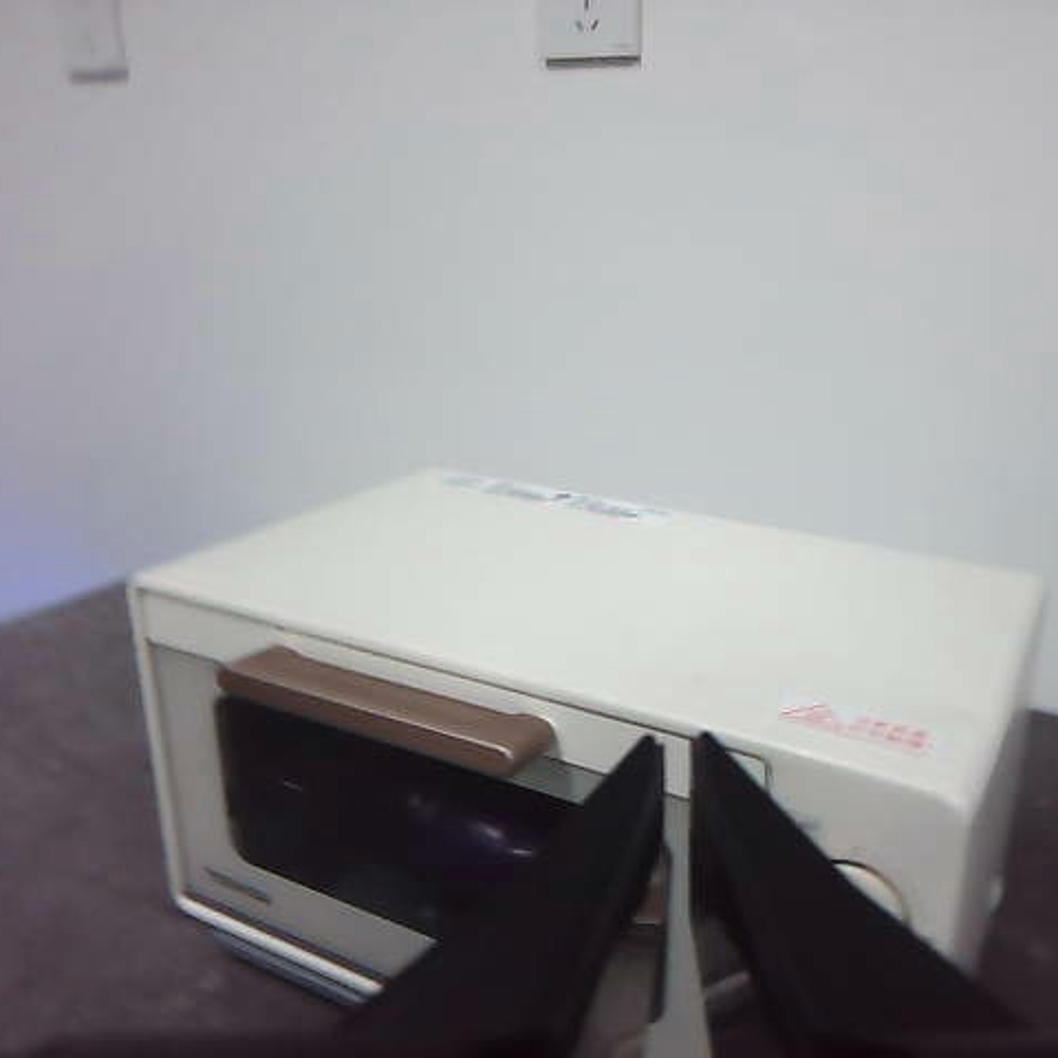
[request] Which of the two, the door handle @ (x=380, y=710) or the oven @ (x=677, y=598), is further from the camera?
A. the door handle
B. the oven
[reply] B
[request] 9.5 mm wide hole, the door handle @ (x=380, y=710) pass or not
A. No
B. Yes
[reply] A
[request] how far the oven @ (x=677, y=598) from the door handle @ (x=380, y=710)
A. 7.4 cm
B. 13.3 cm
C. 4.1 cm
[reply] B
